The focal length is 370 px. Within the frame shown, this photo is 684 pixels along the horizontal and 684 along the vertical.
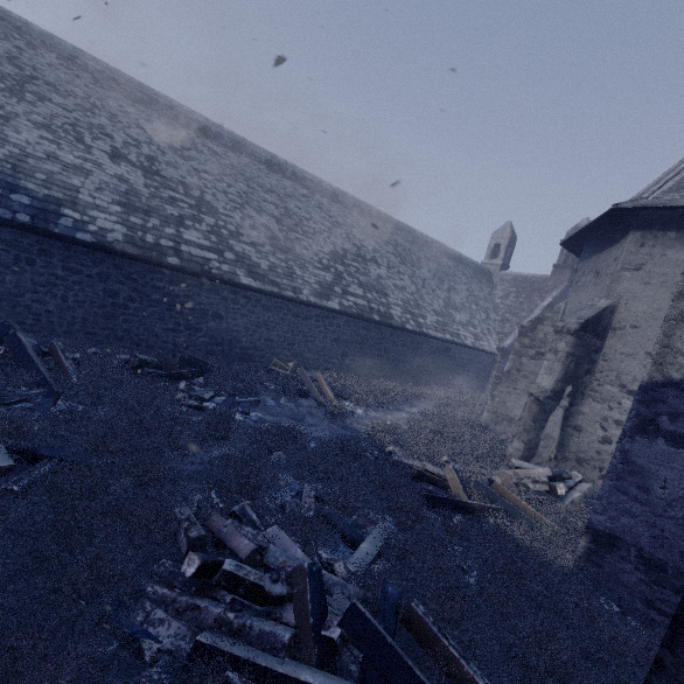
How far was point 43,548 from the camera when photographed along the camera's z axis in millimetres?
3417

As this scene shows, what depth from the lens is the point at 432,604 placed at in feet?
12.6

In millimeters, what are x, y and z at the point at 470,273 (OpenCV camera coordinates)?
(9127, -4827, 26326)

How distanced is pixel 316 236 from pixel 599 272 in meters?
10.5

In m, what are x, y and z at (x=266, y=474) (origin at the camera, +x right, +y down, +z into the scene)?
(-1.11, 1.96, 5.51)

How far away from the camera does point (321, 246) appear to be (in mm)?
16021

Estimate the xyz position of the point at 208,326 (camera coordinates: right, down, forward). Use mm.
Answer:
(-4113, -485, 11582)

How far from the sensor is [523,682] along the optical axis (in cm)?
342

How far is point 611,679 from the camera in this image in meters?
3.51

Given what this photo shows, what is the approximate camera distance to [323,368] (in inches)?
573

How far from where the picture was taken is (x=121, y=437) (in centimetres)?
527

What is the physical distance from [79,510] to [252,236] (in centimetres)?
1115

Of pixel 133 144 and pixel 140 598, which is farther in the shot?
pixel 133 144

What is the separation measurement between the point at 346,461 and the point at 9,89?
13.4 meters

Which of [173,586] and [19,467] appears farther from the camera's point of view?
[19,467]

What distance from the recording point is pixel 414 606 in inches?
129

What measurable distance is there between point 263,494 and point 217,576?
2.05 meters

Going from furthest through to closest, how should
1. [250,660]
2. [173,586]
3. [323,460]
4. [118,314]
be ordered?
[118,314]
[323,460]
[173,586]
[250,660]

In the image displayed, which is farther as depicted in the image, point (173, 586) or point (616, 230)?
point (616, 230)

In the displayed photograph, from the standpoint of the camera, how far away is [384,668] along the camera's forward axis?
284 centimetres

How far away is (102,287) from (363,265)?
419 inches

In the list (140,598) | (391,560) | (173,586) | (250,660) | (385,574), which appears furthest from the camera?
(391,560)

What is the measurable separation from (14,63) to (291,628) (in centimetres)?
1607
